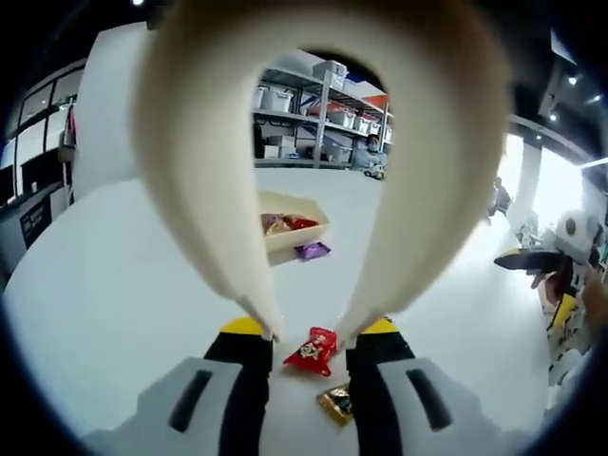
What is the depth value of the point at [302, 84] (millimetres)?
2222 mm.
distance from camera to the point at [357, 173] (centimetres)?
127.3 cm.
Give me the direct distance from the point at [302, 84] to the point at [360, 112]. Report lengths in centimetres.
139.2 cm.
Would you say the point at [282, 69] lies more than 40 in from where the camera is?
Yes.
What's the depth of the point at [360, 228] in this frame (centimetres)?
36.3 cm.
